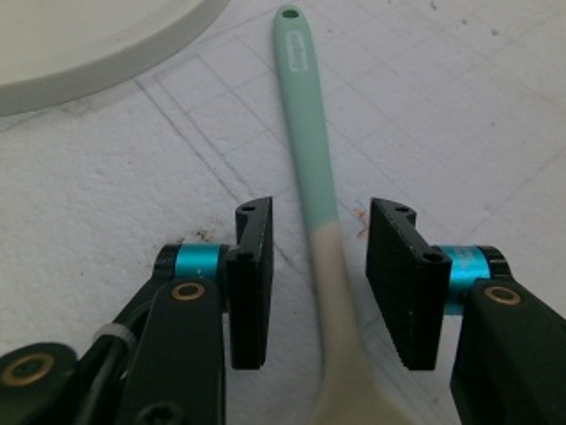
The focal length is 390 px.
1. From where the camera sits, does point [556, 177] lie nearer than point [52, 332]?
No
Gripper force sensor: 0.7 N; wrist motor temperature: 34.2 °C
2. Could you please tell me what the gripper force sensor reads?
0.7 N
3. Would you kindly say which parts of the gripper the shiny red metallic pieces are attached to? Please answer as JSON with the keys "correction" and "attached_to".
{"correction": "The shiny metallic pieces are blue, not red.", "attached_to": "the backs of the black jaws"}
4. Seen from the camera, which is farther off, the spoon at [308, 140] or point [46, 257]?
The spoon at [308, 140]
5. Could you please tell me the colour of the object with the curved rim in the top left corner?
White or off-white
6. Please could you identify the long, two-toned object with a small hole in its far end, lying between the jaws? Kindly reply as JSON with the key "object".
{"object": "a kitchen utensil, such as a spoon or spatula"}
